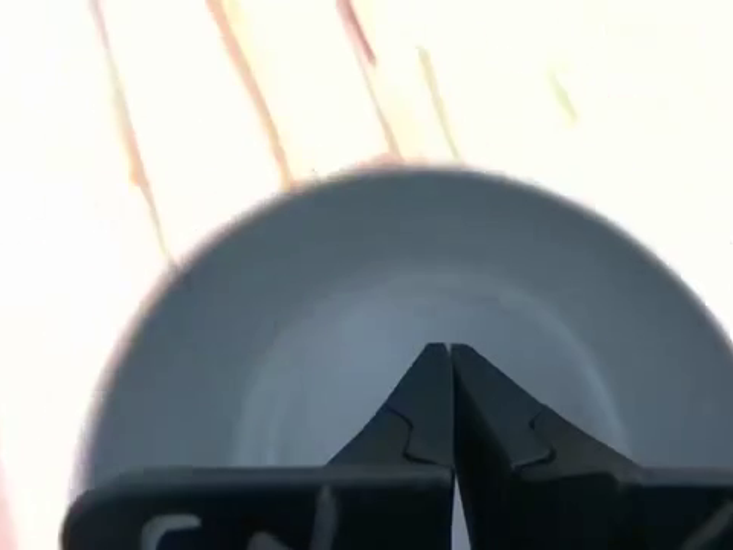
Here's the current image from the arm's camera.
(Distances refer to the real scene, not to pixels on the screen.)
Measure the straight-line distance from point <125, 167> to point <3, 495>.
Looks like 0.19 m.
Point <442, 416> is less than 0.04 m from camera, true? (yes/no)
no
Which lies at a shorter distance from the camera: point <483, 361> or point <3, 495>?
It's point <483, 361>.
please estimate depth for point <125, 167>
It's 0.30 m away.
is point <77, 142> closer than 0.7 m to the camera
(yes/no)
yes
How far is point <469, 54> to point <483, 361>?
Just about 0.22 m.
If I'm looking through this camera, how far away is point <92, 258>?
0.29 m, roughly.
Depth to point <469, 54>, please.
Maybe 0.27 m.
